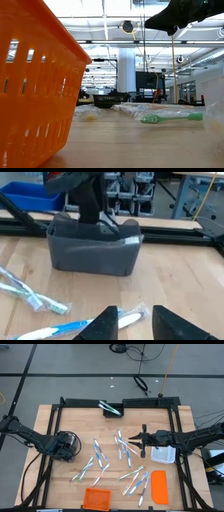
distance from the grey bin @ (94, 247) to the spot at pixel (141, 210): 1948 millimeters
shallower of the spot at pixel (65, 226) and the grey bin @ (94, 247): the grey bin @ (94, 247)
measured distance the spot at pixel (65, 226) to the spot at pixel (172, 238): 297 millimeters
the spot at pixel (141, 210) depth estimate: 2355 millimeters
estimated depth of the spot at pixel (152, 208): 2346 millimeters
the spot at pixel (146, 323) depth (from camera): 403 millimeters
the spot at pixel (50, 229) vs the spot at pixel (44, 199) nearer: the spot at pixel (50, 229)
